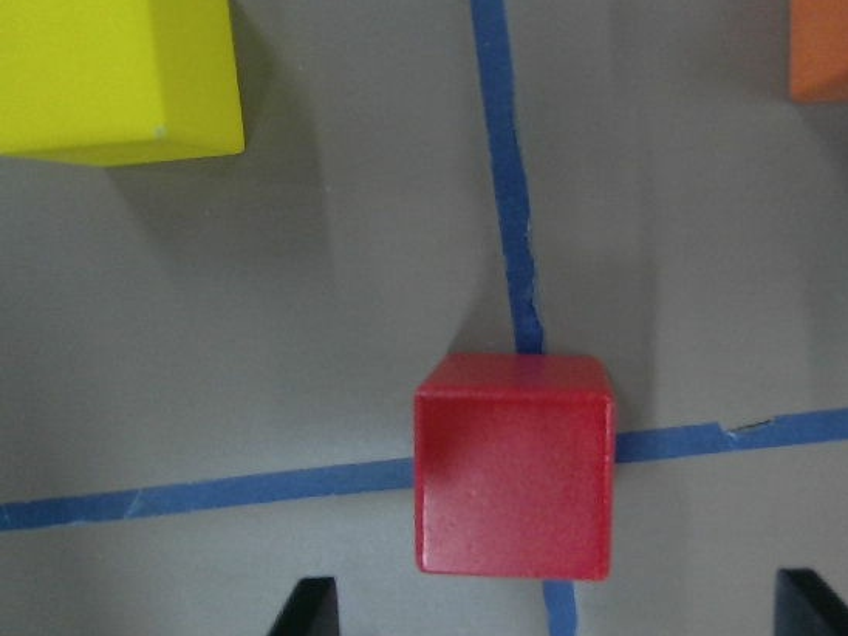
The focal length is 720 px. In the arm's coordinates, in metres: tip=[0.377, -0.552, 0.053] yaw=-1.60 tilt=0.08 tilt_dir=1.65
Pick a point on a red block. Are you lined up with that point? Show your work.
Red block: at (514, 429)
Spot straight below the gripper: (553, 571)
Gap right in the image ≈ -0.009 m
Gap up in the image ≈ 0.035 m
Image right, in the arm's axes = (cos(yaw), sin(yaw)) = (cos(-1.60), sin(-1.60)) = (-0.029, -1.000)
Image up, in the arm's axes = (-sin(yaw), cos(yaw)) = (1.000, -0.029)
Move = gap right · image right + gap up · image up = -0.009 · (-0.029, -1.000) + 0.035 · (1.000, -0.029) = (0.035, 0.008) m
Target = tip + move = (0.377, -0.552) + (0.035, 0.008) = (0.412, -0.544) m
Length of the move = √(0.035² + 0.008²) = 0.036 m
Lined up (within 0.02 m)? 0.036 ≥ 0.02, so no
